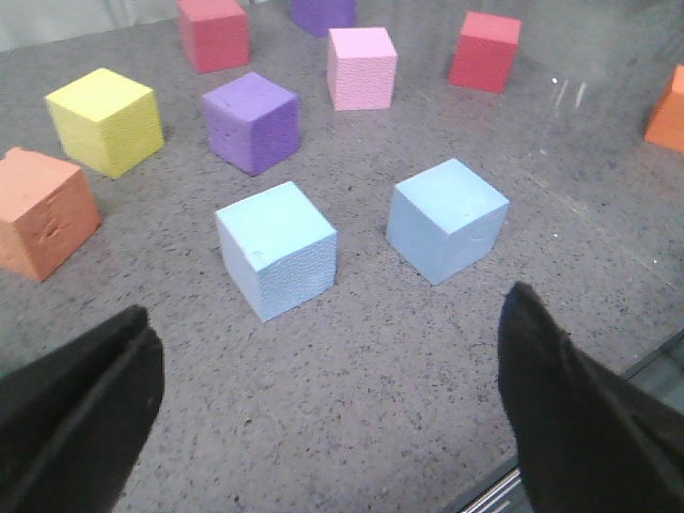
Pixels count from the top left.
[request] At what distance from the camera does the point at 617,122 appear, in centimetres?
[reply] 55.4 centimetres
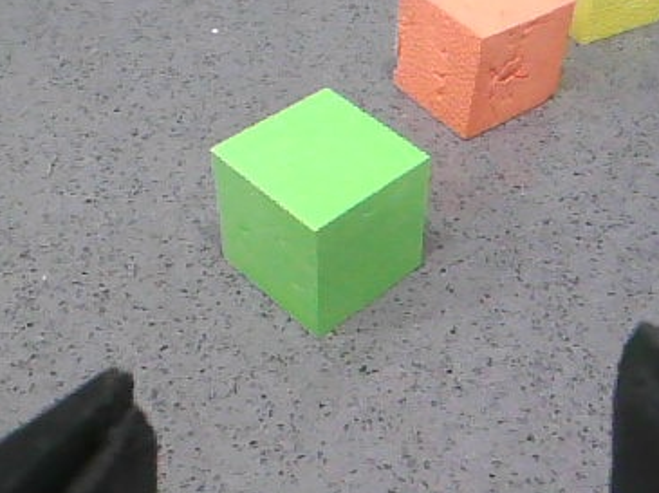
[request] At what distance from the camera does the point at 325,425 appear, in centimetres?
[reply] 32.7 centimetres
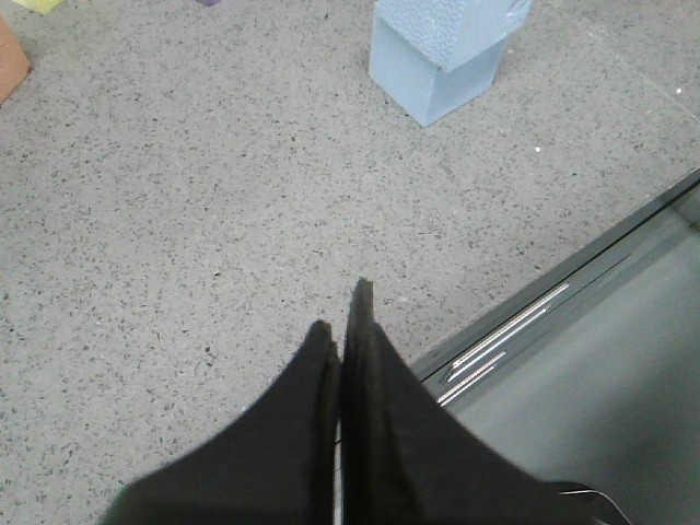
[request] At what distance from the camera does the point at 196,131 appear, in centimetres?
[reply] 34.3 centimetres
